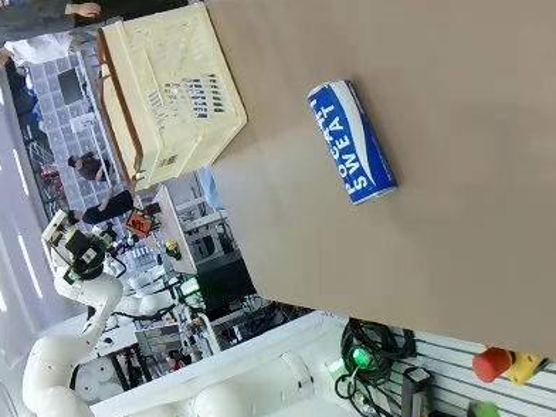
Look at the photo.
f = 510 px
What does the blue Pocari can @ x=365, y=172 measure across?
I'd estimate 49 mm.
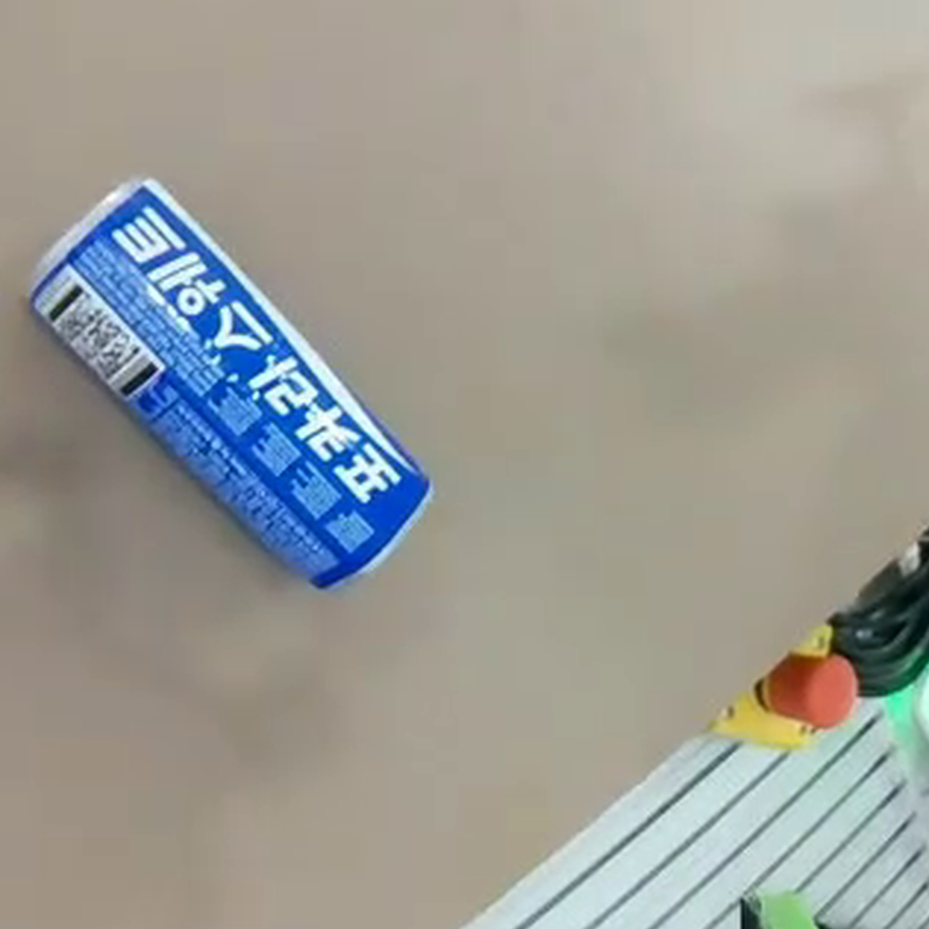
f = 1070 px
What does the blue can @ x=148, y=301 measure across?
I'd estimate 53 mm.
